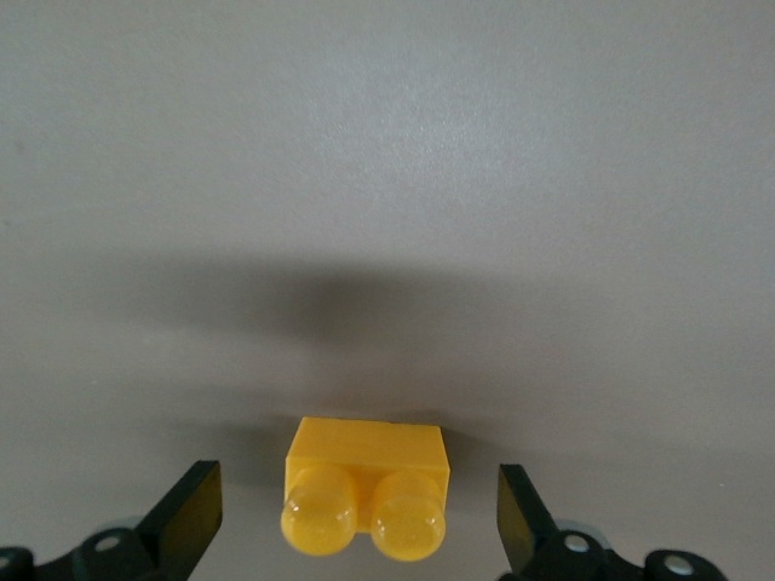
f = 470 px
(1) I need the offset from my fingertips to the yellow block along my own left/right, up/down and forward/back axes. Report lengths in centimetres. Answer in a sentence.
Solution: Measured from the fingertips in the gripper frame, the yellow block lies 0.2 cm to the left, 0.7 cm down and 1.3 cm forward.
